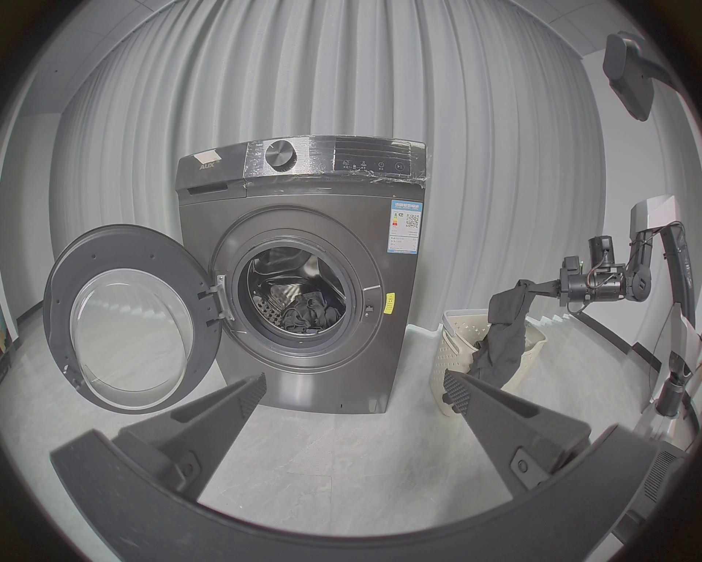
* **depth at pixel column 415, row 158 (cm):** 33.1
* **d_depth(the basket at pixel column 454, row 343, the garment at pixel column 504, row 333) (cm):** 19.3
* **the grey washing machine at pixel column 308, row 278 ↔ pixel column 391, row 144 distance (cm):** 53.8
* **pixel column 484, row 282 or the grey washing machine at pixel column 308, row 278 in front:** grey washing machine at pixel column 308, row 278
